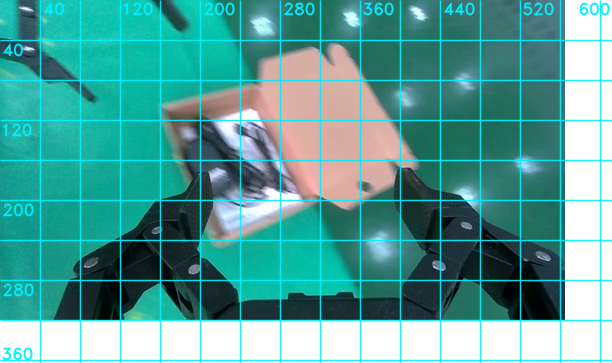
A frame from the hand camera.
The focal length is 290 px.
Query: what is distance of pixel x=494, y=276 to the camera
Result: Roughly 95 millimeters
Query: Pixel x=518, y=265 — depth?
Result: Roughly 88 millimeters
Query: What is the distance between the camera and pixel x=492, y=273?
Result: Roughly 96 millimeters
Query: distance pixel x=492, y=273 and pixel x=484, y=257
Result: Roughly 6 millimeters
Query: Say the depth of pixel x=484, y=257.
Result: Roughly 95 millimeters
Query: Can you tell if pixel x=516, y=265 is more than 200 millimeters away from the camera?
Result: No
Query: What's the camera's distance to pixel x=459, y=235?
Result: Roughly 95 millimeters
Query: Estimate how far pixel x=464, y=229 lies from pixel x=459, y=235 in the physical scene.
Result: Roughly 4 millimeters
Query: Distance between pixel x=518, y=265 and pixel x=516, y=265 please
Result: Roughly 1 millimeter
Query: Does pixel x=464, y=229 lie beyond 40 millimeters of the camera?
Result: Yes
